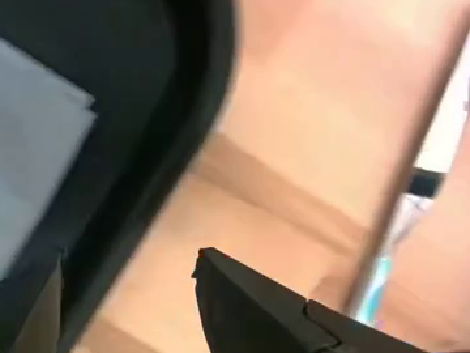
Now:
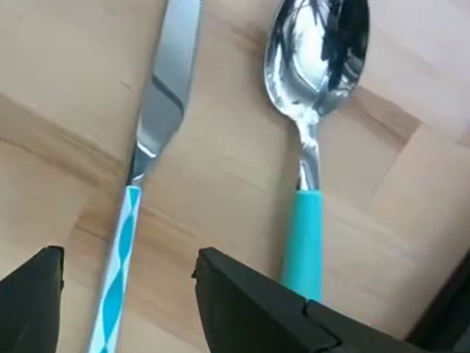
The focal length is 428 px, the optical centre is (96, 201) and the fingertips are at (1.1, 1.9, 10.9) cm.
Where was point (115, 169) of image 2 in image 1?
[365, 239]
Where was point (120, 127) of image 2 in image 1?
[376, 199]
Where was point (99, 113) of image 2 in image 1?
[356, 184]
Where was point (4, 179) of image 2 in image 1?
[252, 242]
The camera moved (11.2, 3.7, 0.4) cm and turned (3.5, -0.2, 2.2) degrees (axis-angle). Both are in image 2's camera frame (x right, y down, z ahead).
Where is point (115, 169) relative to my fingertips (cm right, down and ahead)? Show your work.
Match in image 1: (365, 239)
Lens distortion: small
Without the rotation = (365, 239) rotated by (-3.5, 0.2, -2.2) degrees = (371, 255)
Parallax in x = 371 − 115 = 256 px
Pixels from centre = 371 − 96 = 275 px
Depth = (focal length × move right − pixels from centre × move ahead) / parallax = (428 × 11.2 − 275 × 0.4) / 256 = (4793.6 − 110) / 256 = 4683.6 / 256 = 18.3 cm
Right of the camera = (x − centre x) × depth / focal length = (115 − 96) × 18.3 / 428 = 0.8 cm
Down from the camera = (y − centre y) × depth / focal length = (169 − 201) × 18.3 / 428 = -1.4 cm
Offset = (right, down, depth) − fingertips = (0.8, -1.4, 18.3) − (1.1, 1.9, 10.9) = (-0.3, -3.3, 7.4) cm
If I closed now, would that point be between the fingertips? no
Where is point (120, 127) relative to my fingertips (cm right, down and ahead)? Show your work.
Match in image 1: (376, 199)
Lens distortion: small
Without the rotation = (376, 199) rotated by (-3.5, 0.2, -2.2) degrees = (379, 214)
Parallax in x = 379 − 120 = 259 px
Pixels from centre = 379 − 96 = 283 px
Depth = (focal length × move right − pixels from centre × move ahead) / parallax = (428 × 11.2 − 283 × 0.4) / 259 = (4793.6 − 113.2) / 259 = 4680.4 / 259 = 18.1 cm
Right of the camera = (x − centre x) × depth / focal length = (120 − 96) × 18.1 / 428 = 1.0 cm
Down from the camera = (y − centre y) × depth / focal length = (127 − 201) × 18.1 / 428 = -3.1 cm
Offset = (right, down, depth) − fingertips = (1.0, -3.1, 18.1) − (1.1, 1.9, 10.9) = (-0.1, -5.0, 7.2) cm
If I closed now, would that point be between the fingertips? no
